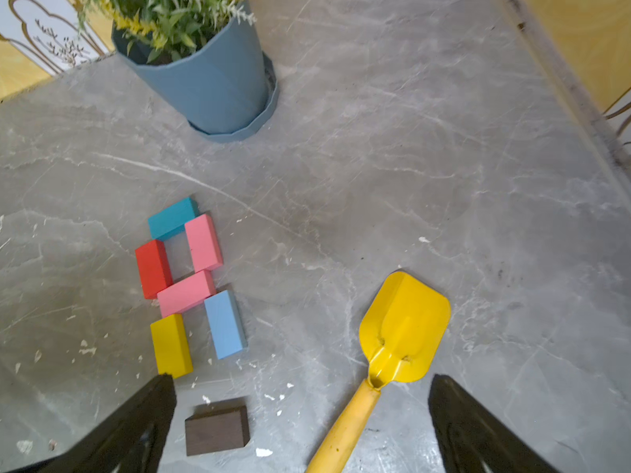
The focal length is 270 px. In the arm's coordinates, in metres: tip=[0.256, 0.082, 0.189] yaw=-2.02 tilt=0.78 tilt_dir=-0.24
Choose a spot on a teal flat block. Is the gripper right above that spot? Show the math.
Teal flat block: at (172, 218)
Spot straight below the gripper: (333, 348)
Offset right in the image ≈ -0.192 m
Offset up in the image ≈ 0.135 m
Image right, in the arm's axes = (cos(yaw), sin(yaw)) = (cos(-2.02), sin(-2.02)) = (-0.434, -0.901)
Image up, in the arm's axes = (-sin(yaw), cos(yaw)) = (0.901, -0.434)
Move = offset right * image right + offset up * image up = -0.192 * (-0.434, -0.901) + 0.135 * (0.901, -0.434) = (0.205, 0.114) m
Goal = tip + move = (0.256, 0.082) + (0.205, 0.114) = (0.461, 0.196) m
Distance to move = sqrt(0.205^2 + 0.114^2) = 0.235 m
Lined up (within 0.02 m)? 0.235 >= 0.02, so no
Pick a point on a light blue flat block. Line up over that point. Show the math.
Light blue flat block: at (225, 323)
Spot straight below the gripper: (333, 348)
Offset right in the image ≈ -0.112 m
Offset up in the image ≈ 0.021 m
Image right, in the arm's axes = (cos(yaw), sin(yaw)) = (cos(-2.02), sin(-2.02)) = (-0.434, -0.901)
Image up, in the arm's axes = (-sin(yaw), cos(yaw)) = (0.901, -0.434)
Move = offset right * image right + offset up * image up = -0.112 * (-0.434, -0.901) + 0.021 * (0.901, -0.434) = (0.068, 0.092) m
Goal = tip + move = (0.256, 0.082) + (0.068, 0.092) = (0.324, 0.174) m
Distance to move = sqrt(0.068^2 + 0.092^2) = 0.114 m
Lined up before the move (within 0.02 m)? 0.114 >= 0.02, so no
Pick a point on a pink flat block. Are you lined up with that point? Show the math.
Pink flat block: at (204, 243)
Spot straight below the gripper: (333, 348)
Offset right in the image ≈ -0.146 m
Offset up in the image ≈ 0.105 m
Image right, in the arm's axes = (cos(yaw), sin(yaw)) = (cos(-2.02), sin(-2.02)) = (-0.434, -0.901)
Image up, in the arm's axes = (-sin(yaw), cos(yaw)) = (0.901, -0.434)
Move = offset right * image right + offset up * image up = -0.146 * (-0.434, -0.901) + 0.105 * (0.901, -0.434) = (0.158, 0.086) m
Goal = tip + move = (0.256, 0.082) + (0.158, 0.086) = (0.414, 0.168) m
Distance to move = sqrt(0.158^2 + 0.086^2) = 0.180 m
Lined up (within 0.02 m)? 0.180 >= 0.02, so no
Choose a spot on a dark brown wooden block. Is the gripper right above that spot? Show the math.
Dark brown wooden block: at (217, 426)
Spot straight below the gripper: (333, 348)
Offset right in the image ≈ -0.115 m
Offset up in the image ≈ -0.069 m
Image right, in the arm's axes = (cos(yaw), sin(yaw)) = (cos(-2.02), sin(-2.02)) = (-0.434, -0.901)
Image up, in the arm's axes = (-sin(yaw), cos(yaw)) = (0.901, -0.434)
Move = offset right * image right + offset up * image up = -0.115 * (-0.434, -0.901) + (-0.069) * (0.901, -0.434) = (-0.012, 0.134) m
Goal = tip + move = (0.256, 0.082) + (-0.012, 0.134) = (0.244, 0.216) m
Distance to move = sqrt((-0.012)^2 + 0.134^2) = 0.135 m
Lined up (within 0.02 m)? 0.135 >= 0.02, so no
